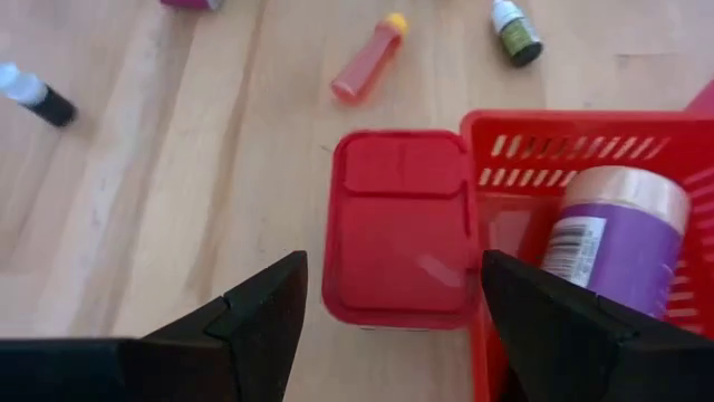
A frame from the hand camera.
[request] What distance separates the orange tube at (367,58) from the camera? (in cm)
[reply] I'd say 22.1 cm.
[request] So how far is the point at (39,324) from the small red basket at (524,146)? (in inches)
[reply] About 10.3 in apart.
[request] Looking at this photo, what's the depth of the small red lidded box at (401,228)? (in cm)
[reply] Close to 11.4 cm.
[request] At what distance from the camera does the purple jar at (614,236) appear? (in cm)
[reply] Maybe 14.1 cm.
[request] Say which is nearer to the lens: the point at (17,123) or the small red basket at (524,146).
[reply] The small red basket at (524,146), I think.
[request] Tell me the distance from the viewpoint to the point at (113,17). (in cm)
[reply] That's 26.6 cm.
